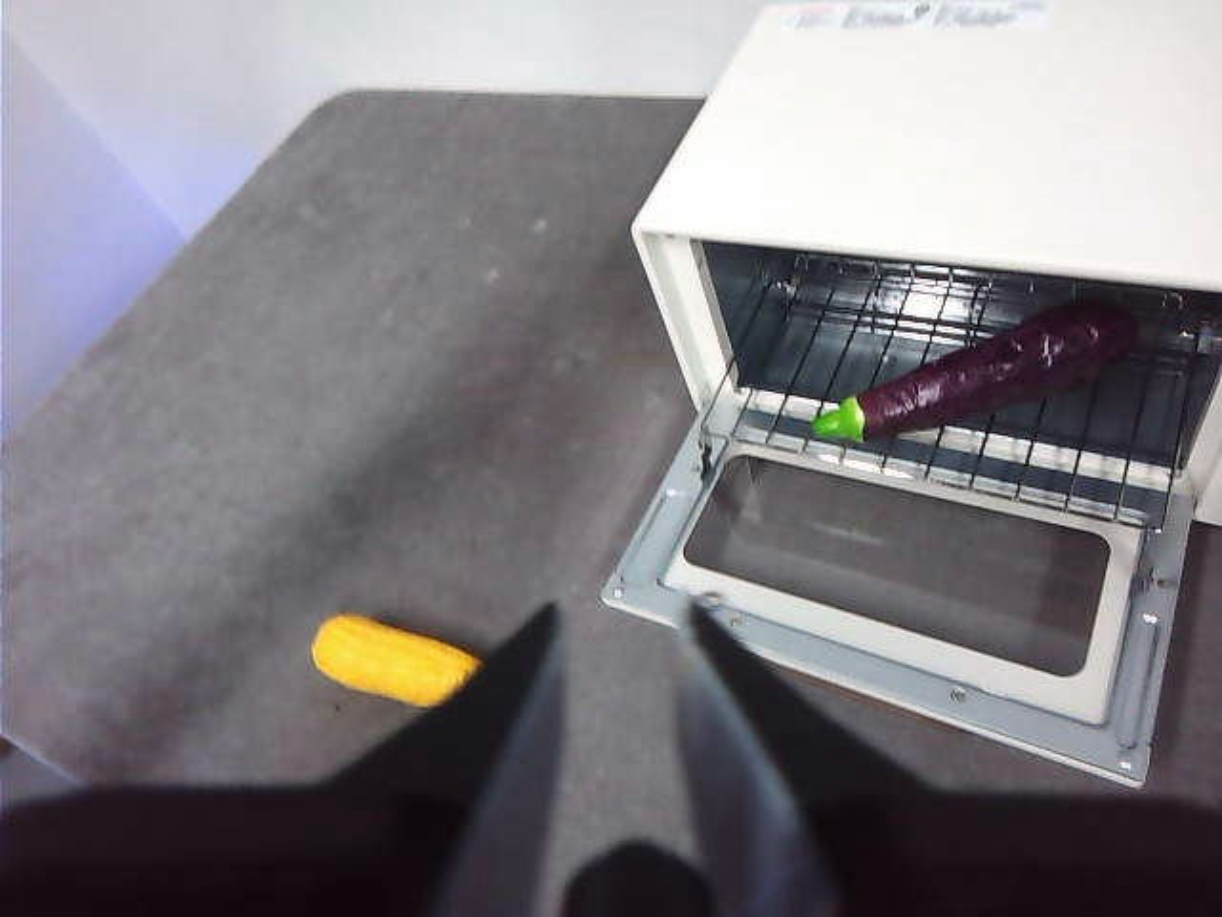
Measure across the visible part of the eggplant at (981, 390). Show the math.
Physical span ≈ 3.9 cm
Edge pixels: (962, 348), (992, 414)
Span in the image = sqrt((992 - 962)^2 + (414 - 348)^2) = 72 px
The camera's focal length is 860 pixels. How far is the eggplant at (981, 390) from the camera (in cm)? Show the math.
Depth = focal length * physical span / span in the image = 860 * 3.9 / 72 = 46.6 cm
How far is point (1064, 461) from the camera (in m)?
0.481
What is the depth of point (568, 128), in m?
0.889
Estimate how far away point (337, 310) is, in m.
0.818
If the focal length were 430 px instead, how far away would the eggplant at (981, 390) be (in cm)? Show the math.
Depth = focal length * physical span / span in the image = 430 * 3.9 / 72 = 23.3 cm
